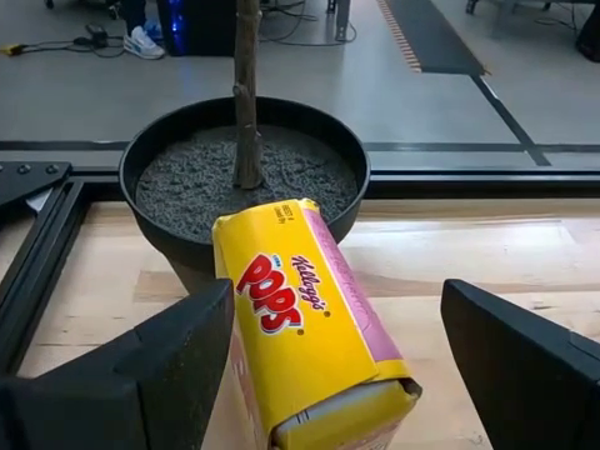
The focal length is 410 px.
Looking at this photo, what's the depth of the point at (546, 388)? A rough figure will do.
7 cm

Looking at this photo, what's the depth of the point at (195, 254)? A rough figure will do.
17 cm

Looking at this photo, what's the depth of the point at (369, 21)? A rough figure will do.
326 cm

Looking at this photo, what's the depth of the point at (490, 45)? A rough figure will do.
301 cm

Looking at this photo, what's the depth of the point at (128, 279)? A rough figure will do.
27 cm

